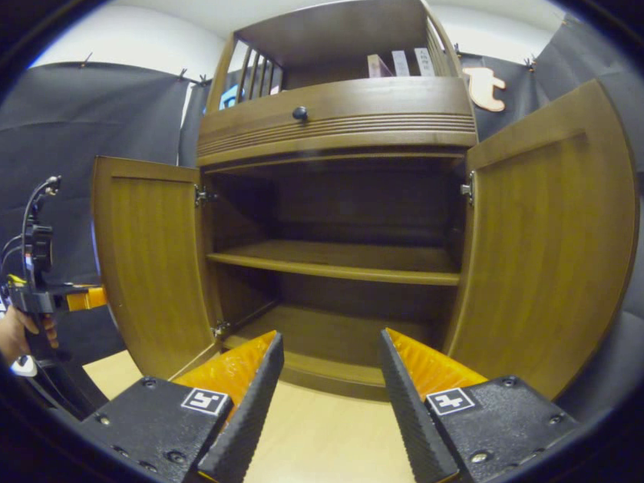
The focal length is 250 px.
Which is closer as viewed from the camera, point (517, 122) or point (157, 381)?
point (157, 381)

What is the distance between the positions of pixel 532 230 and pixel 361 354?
558 mm

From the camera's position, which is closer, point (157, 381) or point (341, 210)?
point (157, 381)

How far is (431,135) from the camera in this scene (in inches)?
12.10

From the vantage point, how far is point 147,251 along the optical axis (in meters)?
0.392

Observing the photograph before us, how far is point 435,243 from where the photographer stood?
2.126ft

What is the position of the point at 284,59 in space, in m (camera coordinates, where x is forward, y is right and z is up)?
(0.656, -0.145, 0.751)

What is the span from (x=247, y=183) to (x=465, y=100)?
57.5cm

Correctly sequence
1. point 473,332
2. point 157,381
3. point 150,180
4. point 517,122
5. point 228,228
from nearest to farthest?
point 157,381
point 517,122
point 473,332
point 150,180
point 228,228

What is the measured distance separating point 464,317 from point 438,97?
0.388 m

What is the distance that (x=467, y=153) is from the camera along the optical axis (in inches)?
11.41

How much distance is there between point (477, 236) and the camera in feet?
0.924

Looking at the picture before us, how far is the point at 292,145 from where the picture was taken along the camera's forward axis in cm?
37.9

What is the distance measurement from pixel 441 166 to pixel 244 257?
47.4 cm

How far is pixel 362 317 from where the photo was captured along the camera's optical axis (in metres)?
0.782

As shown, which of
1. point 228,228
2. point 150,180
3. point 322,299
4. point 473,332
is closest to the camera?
point 473,332

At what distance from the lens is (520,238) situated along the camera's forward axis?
0.166 meters

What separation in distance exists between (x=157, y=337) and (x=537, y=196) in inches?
25.37

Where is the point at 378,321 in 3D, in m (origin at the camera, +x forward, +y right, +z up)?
(0.747, 0.180, -0.295)

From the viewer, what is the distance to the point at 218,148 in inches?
17.34

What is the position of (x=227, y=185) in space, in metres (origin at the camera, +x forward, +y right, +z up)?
(0.574, -0.239, 0.159)

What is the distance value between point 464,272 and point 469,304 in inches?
2.27

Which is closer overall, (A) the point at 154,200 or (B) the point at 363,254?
(A) the point at 154,200
